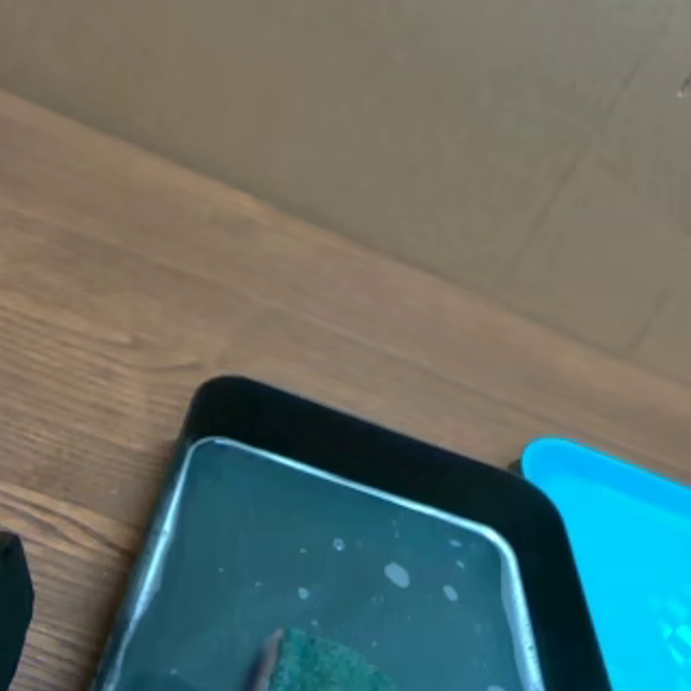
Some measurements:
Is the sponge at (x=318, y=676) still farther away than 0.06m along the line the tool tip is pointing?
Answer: Yes
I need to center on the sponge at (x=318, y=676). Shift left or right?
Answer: Confirmed: left.
